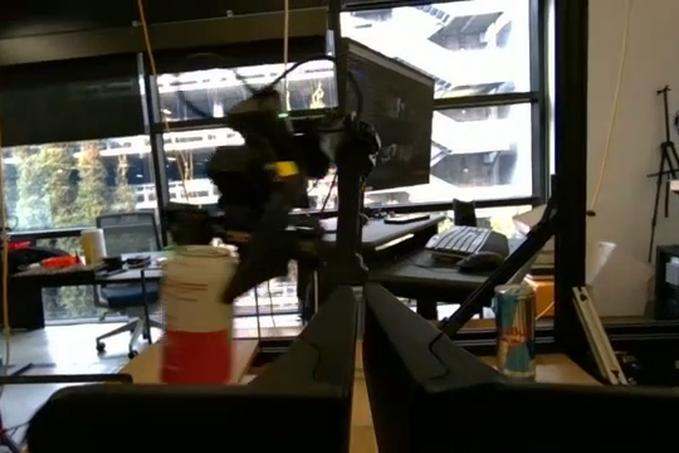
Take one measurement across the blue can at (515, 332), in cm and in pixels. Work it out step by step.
True span ≈ 4.8 cm
Endpoints: (497, 332), (533, 332)
Span in the image = 533 − 497 = 36 px
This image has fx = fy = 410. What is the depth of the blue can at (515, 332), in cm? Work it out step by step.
Depth = focal length × true span / span in the image = 410 × 4.8 / 36 = 54.7 cm
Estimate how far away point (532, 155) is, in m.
3.330
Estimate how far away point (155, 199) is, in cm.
331.0
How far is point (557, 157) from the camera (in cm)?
63.7
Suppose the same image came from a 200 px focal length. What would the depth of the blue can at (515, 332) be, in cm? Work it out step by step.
Depth = focal length × true span / span in the image = 200 × 4.8 / 36 = 26.7 cm
